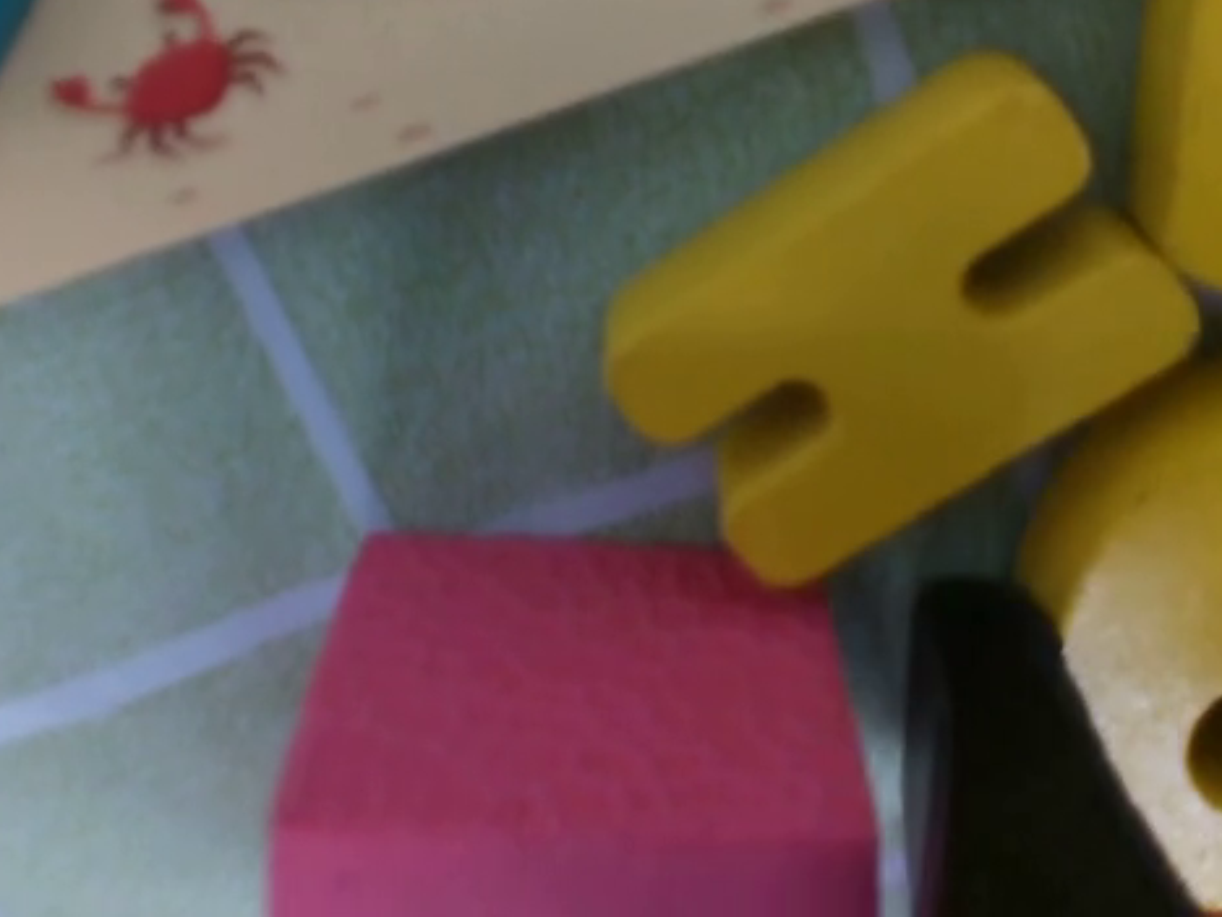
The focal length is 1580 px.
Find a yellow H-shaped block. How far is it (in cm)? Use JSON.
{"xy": [904, 322], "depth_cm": 10.2}
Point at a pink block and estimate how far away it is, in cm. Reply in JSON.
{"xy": [575, 730], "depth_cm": 9.7}
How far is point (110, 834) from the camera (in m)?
0.14
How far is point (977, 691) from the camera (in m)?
0.10
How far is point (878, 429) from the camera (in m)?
0.10
